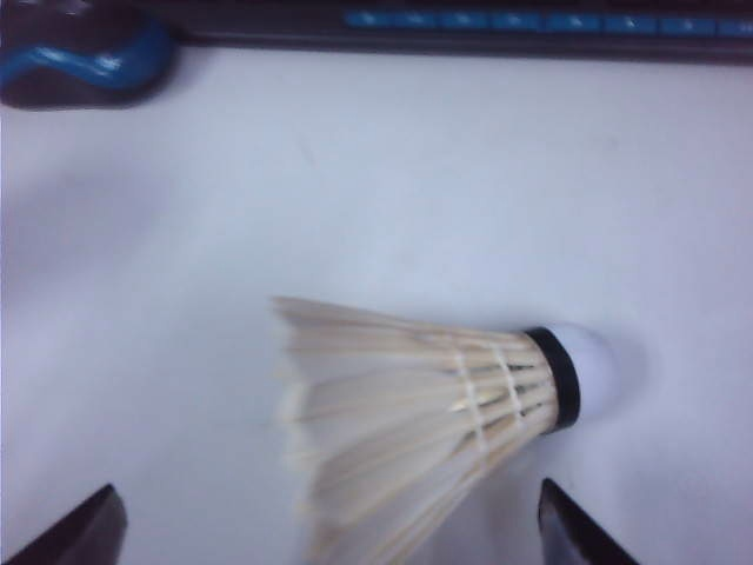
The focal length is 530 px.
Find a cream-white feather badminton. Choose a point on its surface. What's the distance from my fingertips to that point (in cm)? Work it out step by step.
Where the fingertips would meet: at (333, 489), depth ≈ 9.6 cm
Cream-white feather badminton: at (404, 409), depth ≈ 14.9 cm
Forward = object depth - fingertip depth = 14.9 - 9.6 = 5.3 cm
Right of the fingertips ≈ 1.5 cm
Down from the fingertips ≈ -0.2 cm
Straight-line distance = √(forward² + right² + down²) = √(5.3² + 1.5² + (-0.2)²) = 5.5 cm
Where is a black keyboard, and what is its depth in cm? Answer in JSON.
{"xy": [680, 30], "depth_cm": 21.3}
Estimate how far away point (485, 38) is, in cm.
23.2
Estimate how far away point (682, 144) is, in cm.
20.0
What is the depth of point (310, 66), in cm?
25.5
